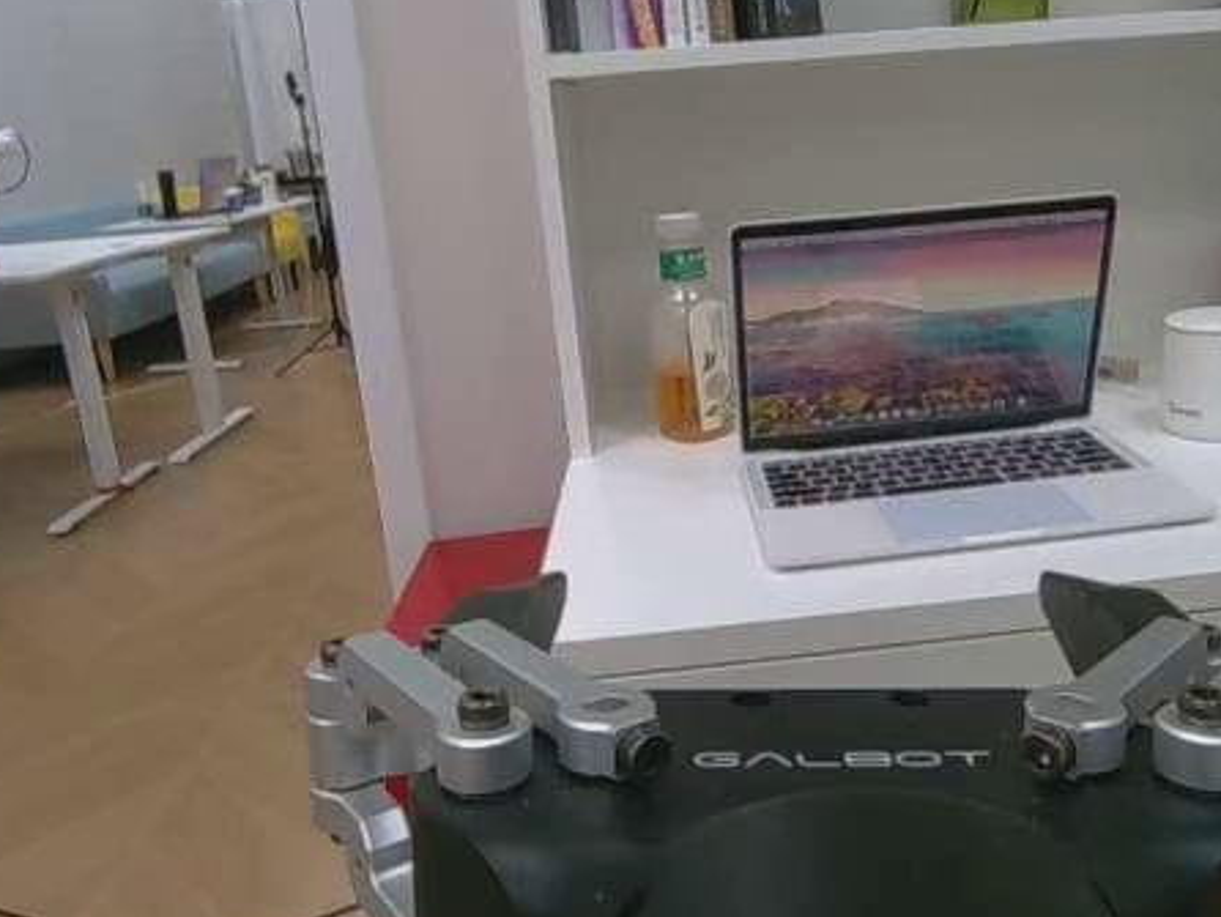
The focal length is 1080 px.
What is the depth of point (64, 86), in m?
5.16
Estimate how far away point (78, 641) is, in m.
2.38
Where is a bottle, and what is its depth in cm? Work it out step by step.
Location: (688, 327)
Opposite edges: (682, 213), (698, 442)
Span in pixels = sqrt((698 - 682)^2 + (442 - 213)^2) = 230 px
Real span: about 20.3 cm
Depth = focal length * real span / span in pixels = 1080 * 20.3 / 230 = 95.3 cm
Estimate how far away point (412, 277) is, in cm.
114.3
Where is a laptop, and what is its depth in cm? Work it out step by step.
Location: (915, 349)
Opposite edges: (947, 211), (984, 546)
Span in pixels = sqrt((984 - 947)^2 + (546 - 211)^2) = 337 px
Real span: about 24.8 cm
Depth = focal length * real span / span in pixels = 1080 * 24.8 / 337 = 79.5 cm
